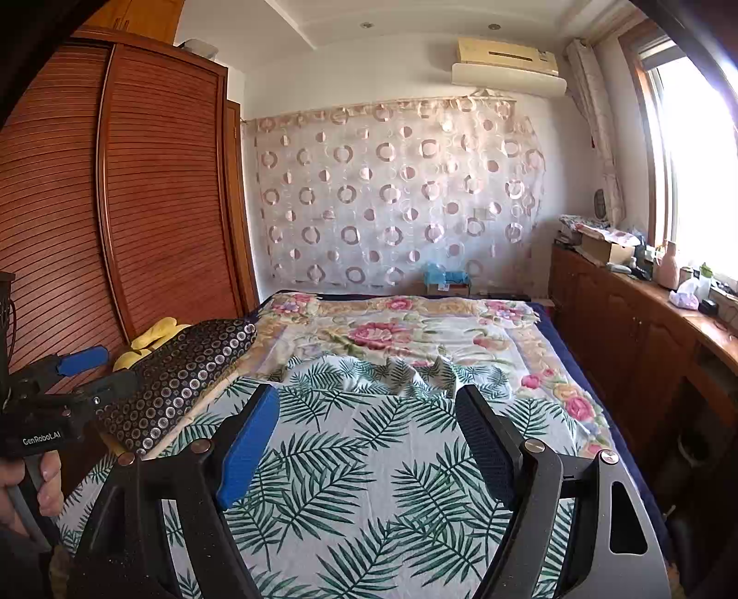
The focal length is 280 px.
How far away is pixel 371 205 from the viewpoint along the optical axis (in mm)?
1938

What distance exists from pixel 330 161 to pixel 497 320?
1.570 m

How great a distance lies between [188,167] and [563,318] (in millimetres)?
2318

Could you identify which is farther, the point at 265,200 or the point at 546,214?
the point at 265,200

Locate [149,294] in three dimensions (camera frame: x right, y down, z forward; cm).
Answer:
(-76.9, -6.8, 78.3)

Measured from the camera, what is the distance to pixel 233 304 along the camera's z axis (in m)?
1.314

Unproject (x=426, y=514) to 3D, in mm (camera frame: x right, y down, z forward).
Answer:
(60, 206, 233)

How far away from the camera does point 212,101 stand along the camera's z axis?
0.896 metres

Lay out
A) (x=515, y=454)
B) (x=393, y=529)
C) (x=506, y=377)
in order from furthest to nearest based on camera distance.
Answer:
(x=506, y=377) > (x=393, y=529) > (x=515, y=454)

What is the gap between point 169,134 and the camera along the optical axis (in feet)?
2.404

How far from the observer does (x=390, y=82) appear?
5.050 ft

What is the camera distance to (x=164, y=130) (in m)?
0.699

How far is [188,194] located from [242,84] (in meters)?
1.635

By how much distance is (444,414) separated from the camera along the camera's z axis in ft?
1.168

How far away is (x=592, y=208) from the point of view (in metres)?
1.602

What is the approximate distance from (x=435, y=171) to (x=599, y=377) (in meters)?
1.686

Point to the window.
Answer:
[692,161]

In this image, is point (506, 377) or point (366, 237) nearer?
point (506, 377)
